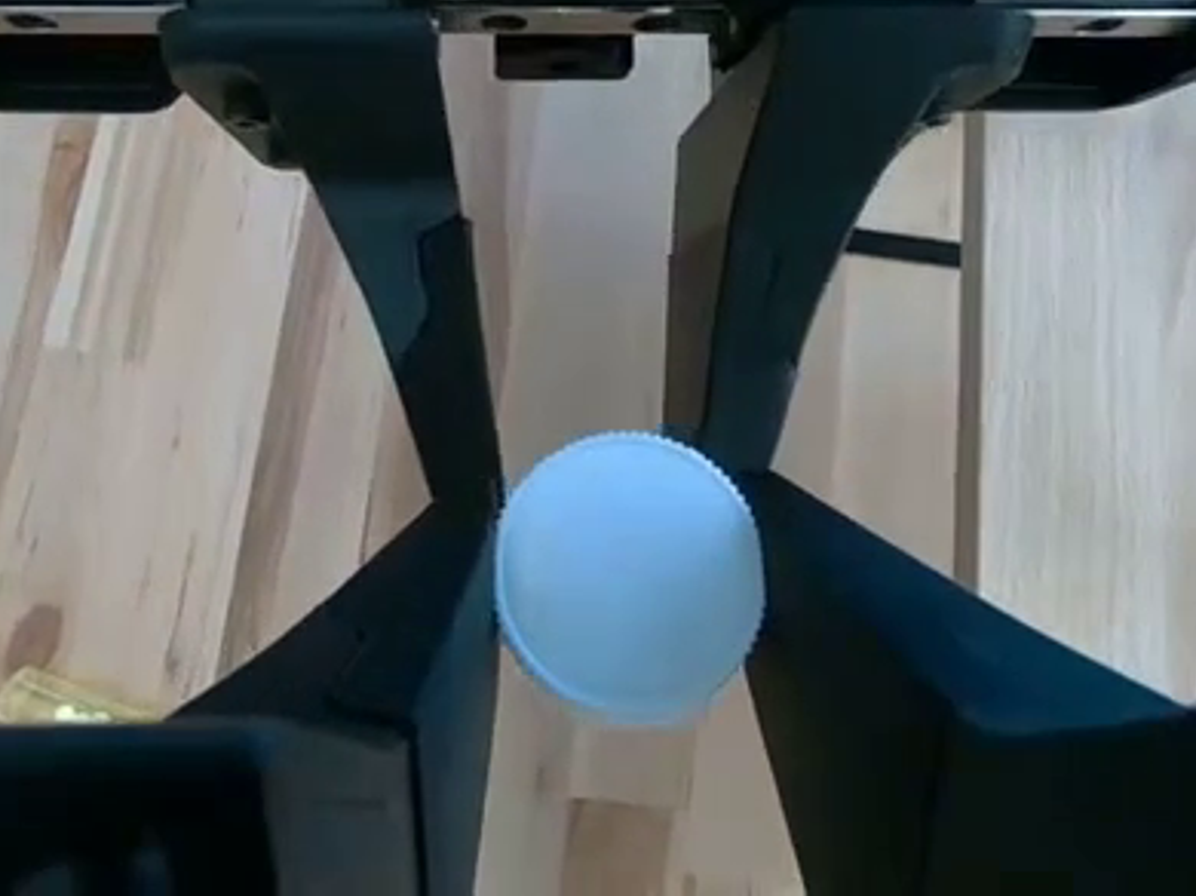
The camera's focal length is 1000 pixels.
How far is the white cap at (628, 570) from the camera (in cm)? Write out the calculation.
Actual size ≈ 2.6 cm
Endpoints: (628, 434), (628, 722)
Apparent size = 722 - 434 = 288 px
Distance from the camera = focal length × actual size / apparent size = 1000 × 2.6 / 288 = 9.0 cm
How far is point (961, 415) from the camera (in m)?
0.256
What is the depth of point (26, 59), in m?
0.128
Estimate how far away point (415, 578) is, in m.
0.079
